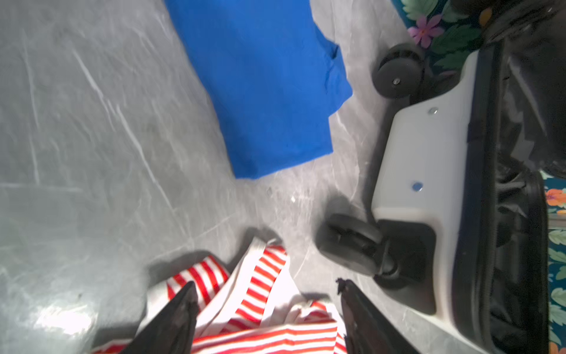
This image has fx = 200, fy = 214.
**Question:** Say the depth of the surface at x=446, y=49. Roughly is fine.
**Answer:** The estimated depth of the surface at x=446, y=49 from the camera is 411 millimeters.

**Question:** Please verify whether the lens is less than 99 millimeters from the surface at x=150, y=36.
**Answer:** no

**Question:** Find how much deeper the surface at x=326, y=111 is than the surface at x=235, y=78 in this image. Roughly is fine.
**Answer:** In this image, the surface at x=326, y=111 is behind the surface at x=235, y=78 by roughly 56 millimeters.

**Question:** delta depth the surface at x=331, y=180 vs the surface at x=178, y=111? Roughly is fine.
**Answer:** The surface at x=331, y=180 is farther from the camera than the surface at x=178, y=111 by 80 millimeters.

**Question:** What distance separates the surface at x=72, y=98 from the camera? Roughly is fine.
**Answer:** In this image, the depth of the surface at x=72, y=98 is roughly 137 millimeters.

